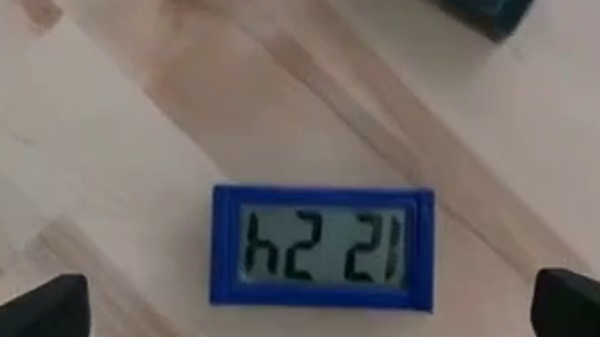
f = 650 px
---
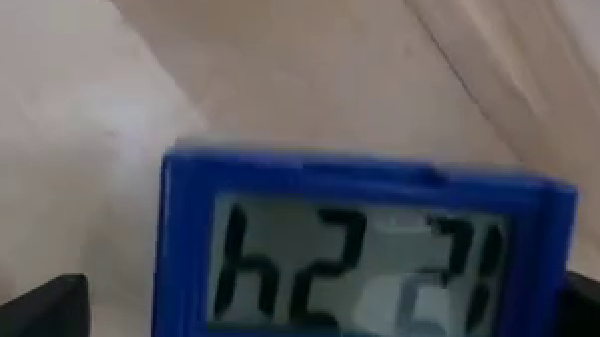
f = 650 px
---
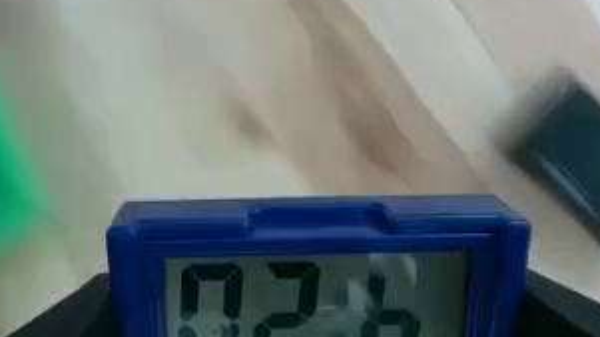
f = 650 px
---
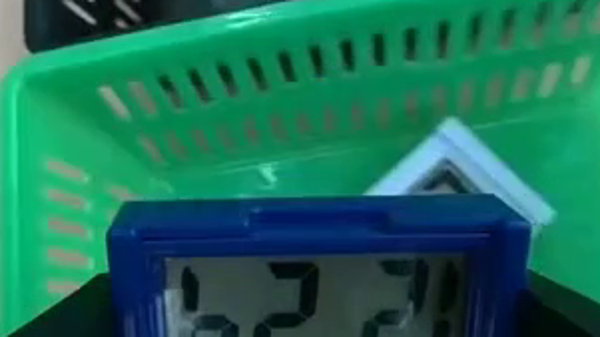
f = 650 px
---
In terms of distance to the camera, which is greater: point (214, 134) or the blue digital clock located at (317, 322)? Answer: point (214, 134)
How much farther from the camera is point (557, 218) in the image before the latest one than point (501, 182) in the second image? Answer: 14.2 cm
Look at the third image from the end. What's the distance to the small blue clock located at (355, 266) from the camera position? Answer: 9.8 cm
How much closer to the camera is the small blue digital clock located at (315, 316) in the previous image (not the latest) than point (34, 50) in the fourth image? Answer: 4.9 cm
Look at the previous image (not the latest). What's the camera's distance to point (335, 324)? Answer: 9.6 cm
